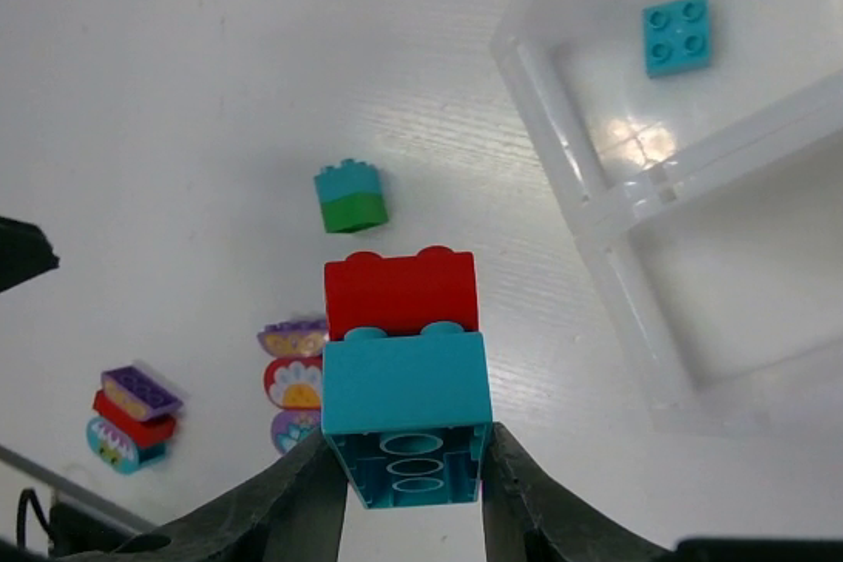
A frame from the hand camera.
A rangefinder aimed at the light blue brick located at (677, 27) accidentally measured the red lego located at (391, 294) instead. Is the resulting reading for the light blue brick located at (677, 27) too low or too high?
too low
A curtain drawn sideways across the camera's view hides the light blue brick located at (677, 27) sooner than the red lego located at (391, 294). Was it drawn from the right or left?
right
Held up as a printed transparency and seen from its printed side, which side of the light blue brick located at (677, 27) would the red lego located at (391, 294) be on, right or left?
left
With pixel rows counted downward from the top edge, which has the smaller row number, the light blue brick located at (677, 27) or the red lego located at (391, 294)?
the light blue brick
Starting a slow upward pan at the bottom of the picture, which would a viewer see before the other: the light blue brick located at (677, 27) or the red lego located at (391, 294)?
the red lego
Using a camera frame where z increases straight out from the lens, is the z value of the red lego located at (391, 294) smaller than that of the light blue brick located at (677, 27)?
yes
